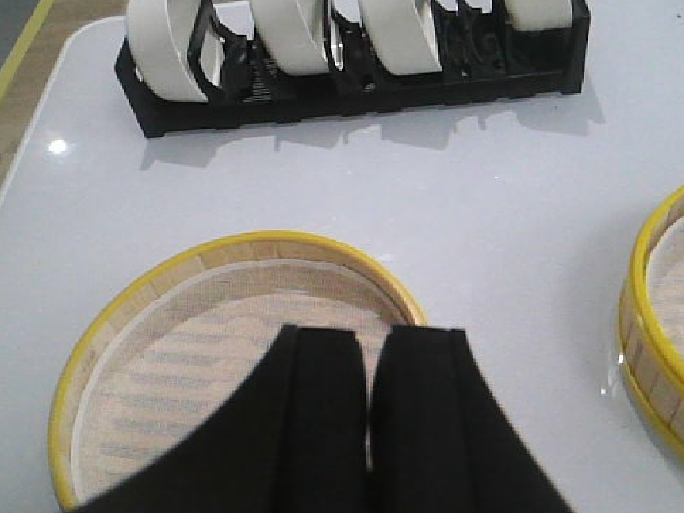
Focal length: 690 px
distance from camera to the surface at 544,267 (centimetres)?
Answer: 49.5 centimetres
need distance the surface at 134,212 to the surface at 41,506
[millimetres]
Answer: 241 millimetres
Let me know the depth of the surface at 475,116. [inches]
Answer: 23.9 inches
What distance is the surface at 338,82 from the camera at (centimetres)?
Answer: 61.2 centimetres
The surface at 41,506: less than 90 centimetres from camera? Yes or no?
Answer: Yes
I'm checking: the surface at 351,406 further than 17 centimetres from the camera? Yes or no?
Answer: No
